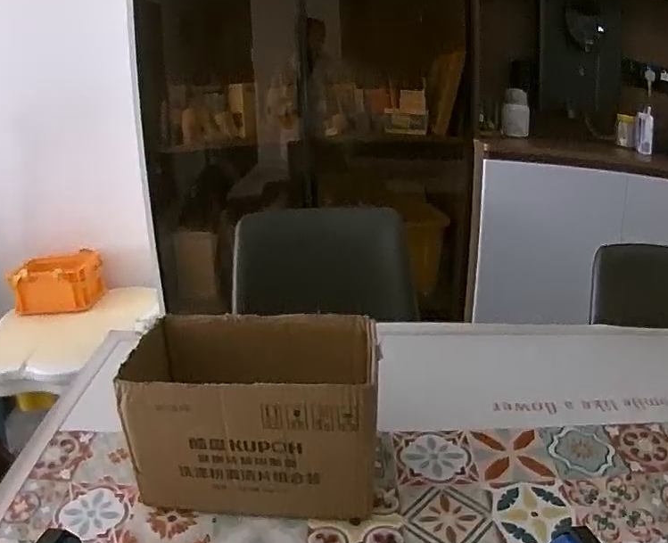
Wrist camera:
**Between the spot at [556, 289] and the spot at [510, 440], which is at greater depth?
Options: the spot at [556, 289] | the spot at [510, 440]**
the spot at [556, 289]

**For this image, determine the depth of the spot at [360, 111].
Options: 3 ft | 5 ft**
5 ft

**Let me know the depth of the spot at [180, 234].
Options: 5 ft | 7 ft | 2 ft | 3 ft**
5 ft

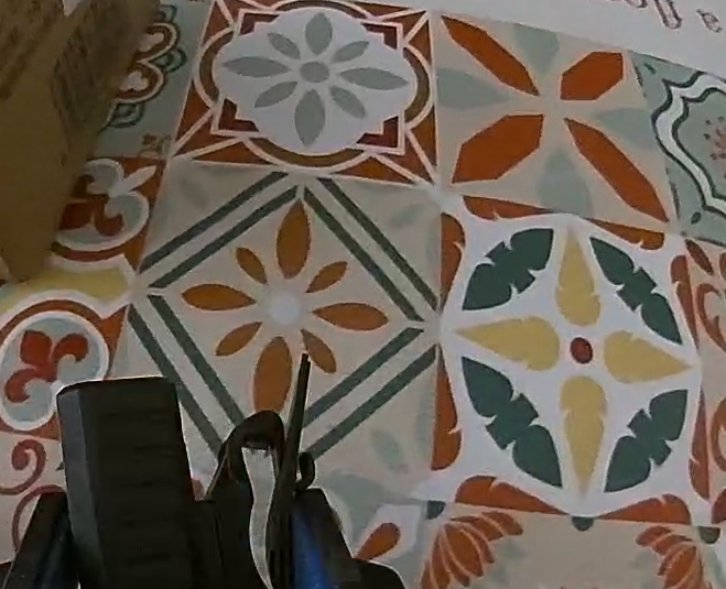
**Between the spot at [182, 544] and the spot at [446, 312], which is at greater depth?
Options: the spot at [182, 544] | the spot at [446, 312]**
the spot at [446, 312]

